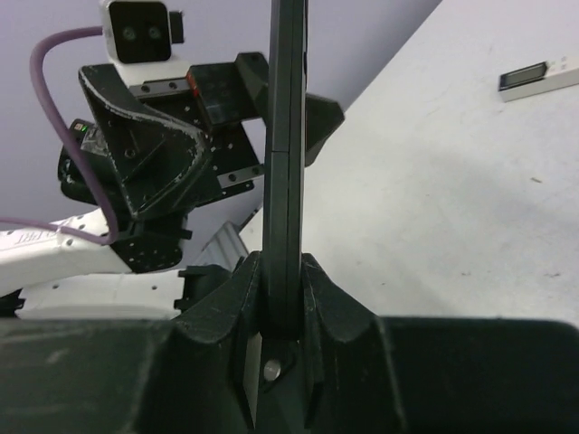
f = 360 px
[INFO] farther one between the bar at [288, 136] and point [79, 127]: point [79, 127]
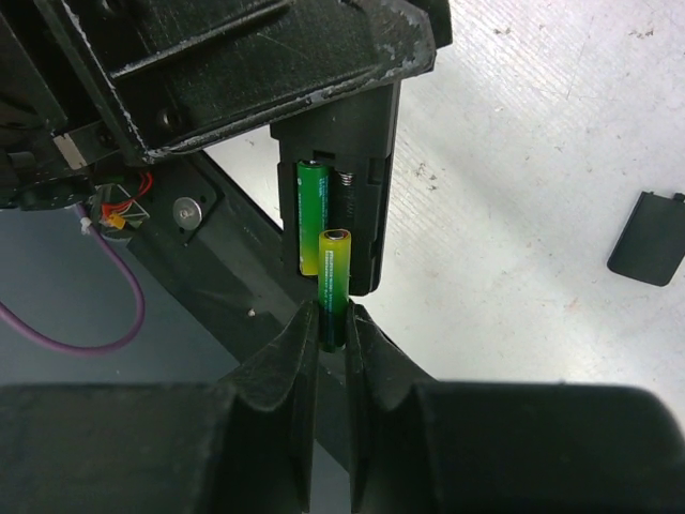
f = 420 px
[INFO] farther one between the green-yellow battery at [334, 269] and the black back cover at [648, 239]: black back cover
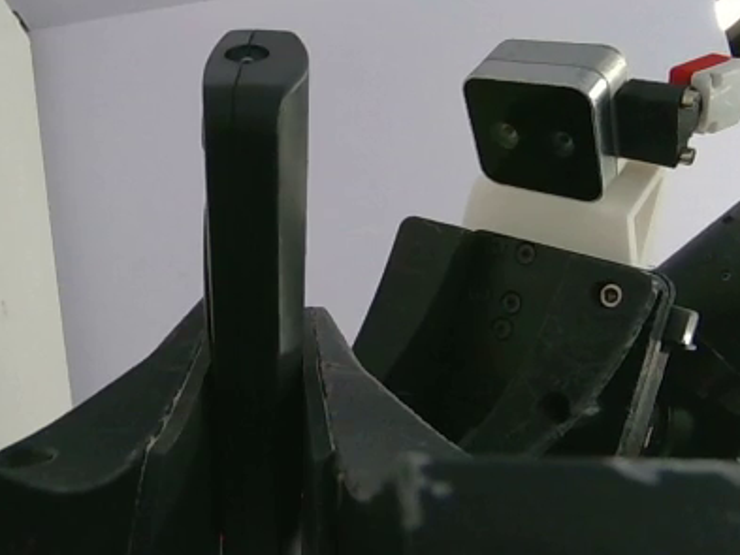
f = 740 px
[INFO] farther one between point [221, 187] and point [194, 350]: point [194, 350]
